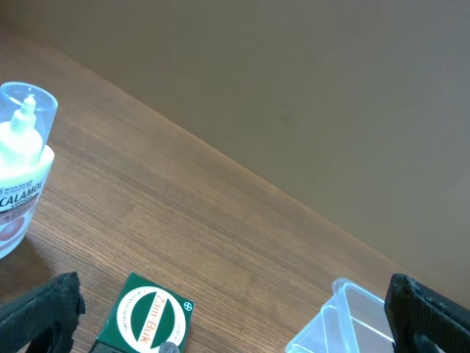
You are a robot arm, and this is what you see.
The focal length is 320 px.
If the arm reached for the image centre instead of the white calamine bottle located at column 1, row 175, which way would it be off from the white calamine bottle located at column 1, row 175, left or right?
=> right
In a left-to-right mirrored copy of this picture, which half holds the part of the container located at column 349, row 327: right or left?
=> left
